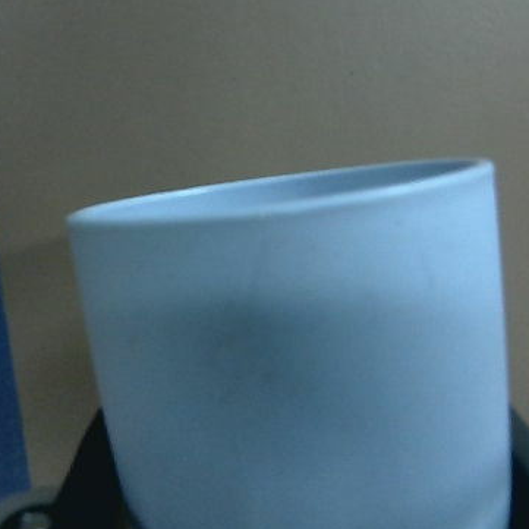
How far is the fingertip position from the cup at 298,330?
Something like 0.08 m.
